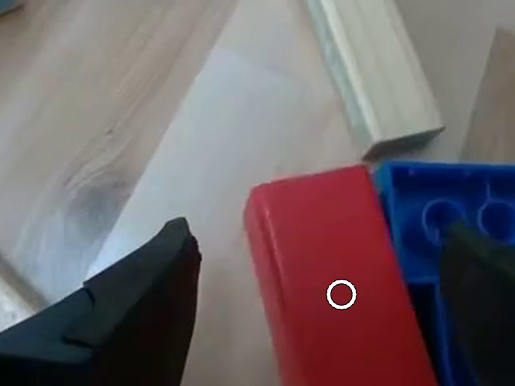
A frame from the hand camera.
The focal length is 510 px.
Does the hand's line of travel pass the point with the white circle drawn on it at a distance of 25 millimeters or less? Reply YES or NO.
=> YES
